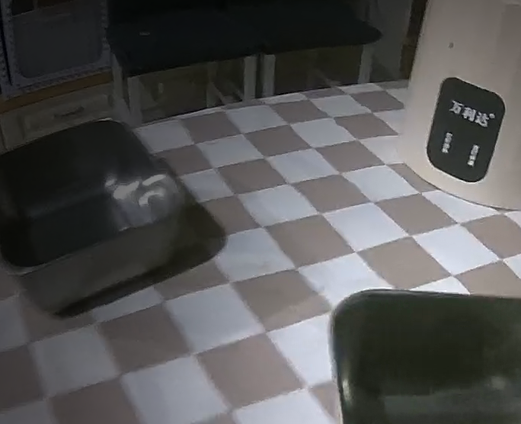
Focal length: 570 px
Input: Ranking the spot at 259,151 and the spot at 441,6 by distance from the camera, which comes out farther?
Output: the spot at 259,151
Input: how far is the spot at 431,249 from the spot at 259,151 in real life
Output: 153 mm
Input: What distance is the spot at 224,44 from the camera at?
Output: 1609 mm
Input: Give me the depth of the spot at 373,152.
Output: 426 mm
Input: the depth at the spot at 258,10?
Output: 1820 mm
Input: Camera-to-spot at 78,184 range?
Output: 378 mm
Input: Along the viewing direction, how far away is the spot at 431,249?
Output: 335 mm
